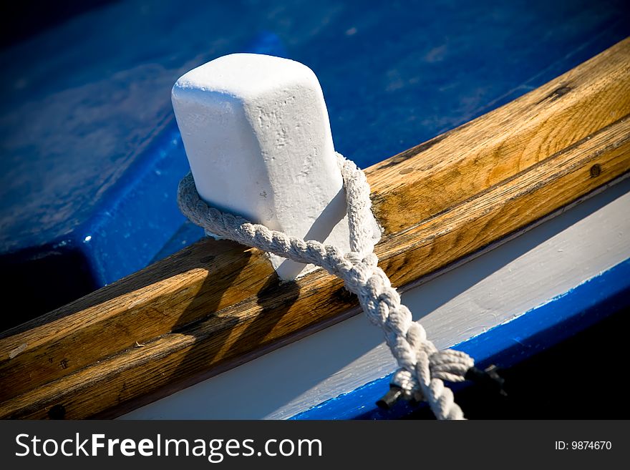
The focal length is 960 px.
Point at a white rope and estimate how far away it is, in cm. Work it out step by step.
Location: (360, 282)
Endpoints: (186, 175), (463, 415)
Size in the image = √((463 - 186)² + (415 - 175)²) = 367 px
Physical size ≈ 27.6 cm
Distance from the camera = focal length · physical size / size in the image = 960 · 27.6 / 367 = 72.2 cm
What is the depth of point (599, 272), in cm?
92.8
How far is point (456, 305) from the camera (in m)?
0.863
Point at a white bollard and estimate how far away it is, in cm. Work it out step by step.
Location: (264, 148)
Endpoints: (208, 62), (346, 251)
Size in the image = √((346 - 208)² + (251 - 62)²) = 234 px
Physical size ≈ 18.2 cm
Distance from the camera = focal length · physical size / size in the image = 960 · 18.2 / 234 = 74.7 cm
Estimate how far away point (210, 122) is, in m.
0.740
